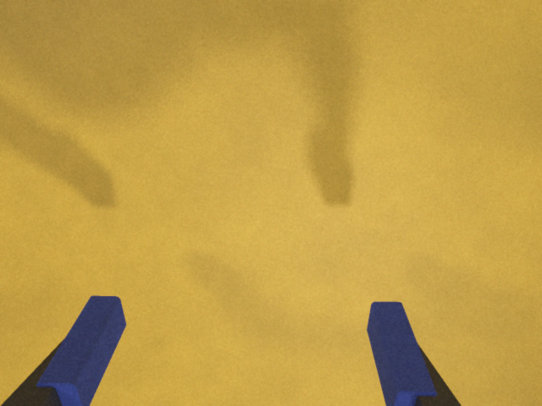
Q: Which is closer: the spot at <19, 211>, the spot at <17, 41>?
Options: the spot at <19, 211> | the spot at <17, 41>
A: the spot at <17, 41>
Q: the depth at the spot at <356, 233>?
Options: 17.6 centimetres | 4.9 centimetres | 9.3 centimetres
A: 17.6 centimetres
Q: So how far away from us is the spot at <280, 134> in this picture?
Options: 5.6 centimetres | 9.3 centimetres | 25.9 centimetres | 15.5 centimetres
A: 15.5 centimetres
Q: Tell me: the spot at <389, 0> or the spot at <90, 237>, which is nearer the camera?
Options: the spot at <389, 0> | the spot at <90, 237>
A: the spot at <389, 0>
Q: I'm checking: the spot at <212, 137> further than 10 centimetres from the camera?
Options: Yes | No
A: Yes
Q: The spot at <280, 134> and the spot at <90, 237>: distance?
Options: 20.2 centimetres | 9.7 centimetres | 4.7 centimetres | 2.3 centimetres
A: 9.7 centimetres
